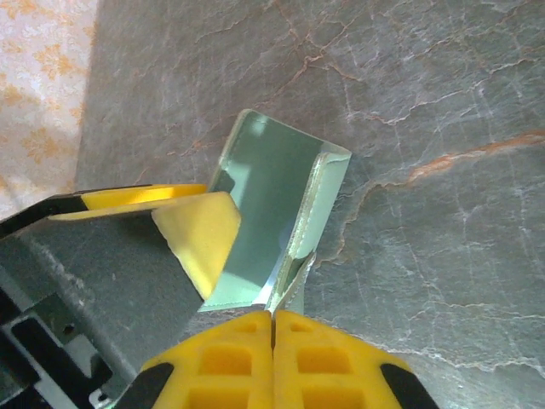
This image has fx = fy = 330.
> Quick one: depth of the point at (259, 14)? Tell me briefly.
Somewhere near 0.246 meters.
> Estimate the camera's range to the point at (69, 233). Tell me briefly.
Around 0.094 meters.
> I'd like the distance from the camera to the point at (126, 309). Tell me briefly.
It's 0.102 meters away.
> I want to know how far the point at (332, 266) is from the camera. Tell me briefly.
Its depth is about 0.183 meters.
> Tell me the distance from the viewpoint to the point at (89, 396). Tell me briefly.
Approximately 0.107 meters.
> Estimate the camera's range to the point at (340, 311). Tell me briefly.
0.177 meters or so.
> For this image, determine the depth of the point at (76, 118). Tell me briefly.
Maybe 0.584 meters.
> Let me check the distance from the point at (126, 309) to the point at (89, 396). Tell me briefly.
roughly 0.033 meters
